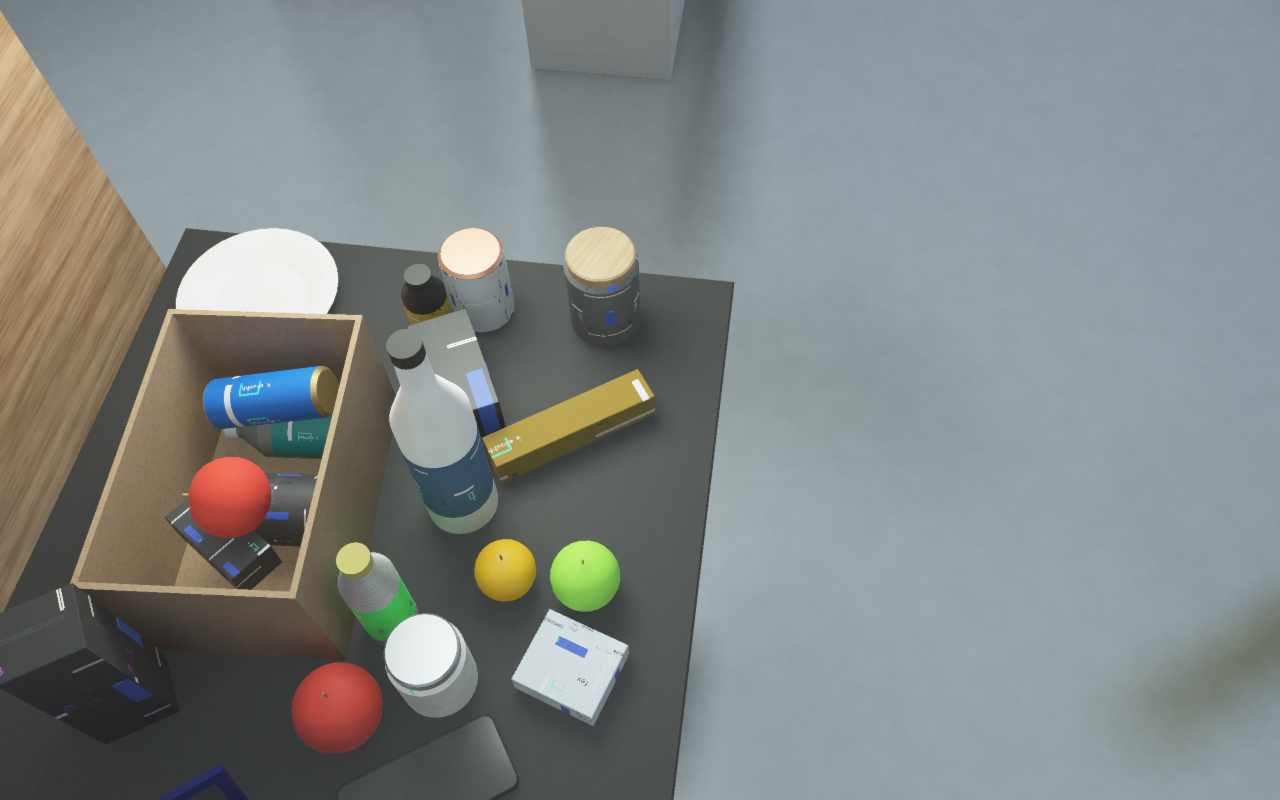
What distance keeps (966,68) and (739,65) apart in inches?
20.91

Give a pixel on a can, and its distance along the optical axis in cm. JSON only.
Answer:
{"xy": [477, 278], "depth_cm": 116.0}

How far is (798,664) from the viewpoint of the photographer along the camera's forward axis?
5.683 ft

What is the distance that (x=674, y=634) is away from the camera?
105.3cm

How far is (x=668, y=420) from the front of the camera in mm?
1182

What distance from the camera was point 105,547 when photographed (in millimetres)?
956

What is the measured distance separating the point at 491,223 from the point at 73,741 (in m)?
1.440

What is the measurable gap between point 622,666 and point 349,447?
0.344 meters

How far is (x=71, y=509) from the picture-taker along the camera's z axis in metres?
1.140

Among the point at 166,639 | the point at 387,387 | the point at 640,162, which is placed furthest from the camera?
the point at 640,162

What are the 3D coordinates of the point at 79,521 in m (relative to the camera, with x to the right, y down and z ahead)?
(-0.604, 0.131, 1.132)

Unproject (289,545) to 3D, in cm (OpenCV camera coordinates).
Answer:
(-36.0, 14.9, 107.7)

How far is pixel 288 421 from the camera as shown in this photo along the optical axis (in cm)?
108.1

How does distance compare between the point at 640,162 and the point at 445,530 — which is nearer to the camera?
the point at 445,530

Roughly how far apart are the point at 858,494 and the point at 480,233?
0.977 m

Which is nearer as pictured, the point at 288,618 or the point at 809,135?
the point at 288,618

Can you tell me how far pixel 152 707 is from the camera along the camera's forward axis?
99.0 cm

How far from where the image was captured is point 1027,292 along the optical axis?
211.9 cm
